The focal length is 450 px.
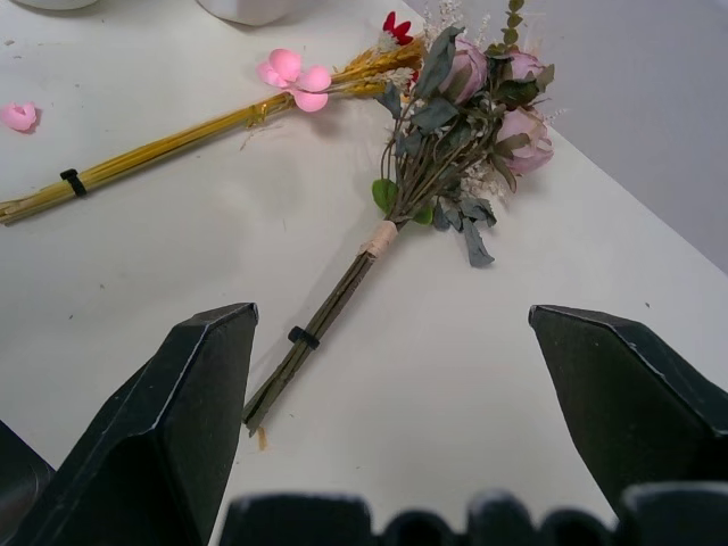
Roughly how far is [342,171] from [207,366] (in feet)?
0.84

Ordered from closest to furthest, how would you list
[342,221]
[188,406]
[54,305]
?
[188,406]
[54,305]
[342,221]

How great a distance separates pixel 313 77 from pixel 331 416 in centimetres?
23.6

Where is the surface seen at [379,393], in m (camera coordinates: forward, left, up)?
(0.248, -0.012, -0.067)

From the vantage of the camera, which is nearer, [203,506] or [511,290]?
[203,506]

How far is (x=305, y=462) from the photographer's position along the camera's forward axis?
21.9 cm

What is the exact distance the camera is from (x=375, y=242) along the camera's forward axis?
29.1cm

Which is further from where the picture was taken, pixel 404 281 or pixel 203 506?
pixel 404 281

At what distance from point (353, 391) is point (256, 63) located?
0.25 meters

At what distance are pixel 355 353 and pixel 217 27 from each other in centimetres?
26.5

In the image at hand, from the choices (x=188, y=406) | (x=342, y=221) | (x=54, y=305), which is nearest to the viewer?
(x=188, y=406)

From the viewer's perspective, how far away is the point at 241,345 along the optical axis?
0.09 metres

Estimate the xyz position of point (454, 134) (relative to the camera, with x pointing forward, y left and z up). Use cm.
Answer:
(32.5, -7.0, 10.0)

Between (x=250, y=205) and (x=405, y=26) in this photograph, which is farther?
(x=405, y=26)

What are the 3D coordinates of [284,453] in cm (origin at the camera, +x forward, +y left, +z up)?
(21.8, 3.6, -8.8)

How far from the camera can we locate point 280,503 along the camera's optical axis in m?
0.05

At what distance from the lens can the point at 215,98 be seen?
0.30 m

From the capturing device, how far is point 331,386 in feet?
0.79

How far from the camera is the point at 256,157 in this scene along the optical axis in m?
0.29

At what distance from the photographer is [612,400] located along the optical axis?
0.07 metres

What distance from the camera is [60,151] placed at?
0.808 ft

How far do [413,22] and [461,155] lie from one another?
0.16 metres

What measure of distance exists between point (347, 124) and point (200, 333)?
28.5 cm
